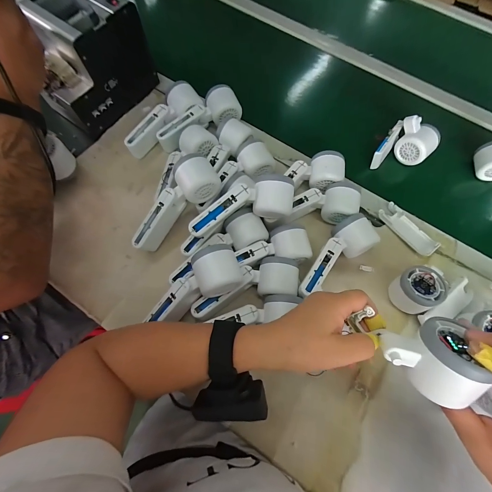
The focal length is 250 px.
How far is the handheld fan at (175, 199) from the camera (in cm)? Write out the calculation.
Opposite edges: (132, 243), (214, 169)
Actual span ≈ 17.1 cm
Span in the image = √((214 − 132)² + (243 − 169)²) = 110 px
Depth = focal length × actual span ÷ span in the image = 250 × 17.1 ÷ 110 = 38.9 cm
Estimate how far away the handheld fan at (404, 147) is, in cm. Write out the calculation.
Opposite edges: (418, 115), (372, 169)
Actual span ≈ 13.7 cm
Span in the image = √((418 − 372)² + (169 − 115)²) = 71 px
Depth = focal length × actual span ÷ span in the image = 250 × 13.7 ÷ 71 = 48.2 cm
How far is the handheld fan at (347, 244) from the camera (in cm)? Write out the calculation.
Opposite edges: (298, 290), (374, 227)
Actual span ≈ 15.7 cm
Span in the image = √((374 − 298)² + (290 − 227)²) = 99 px
Depth = focal length × actual span ÷ span in the image = 250 × 15.7 ÷ 99 = 39.6 cm
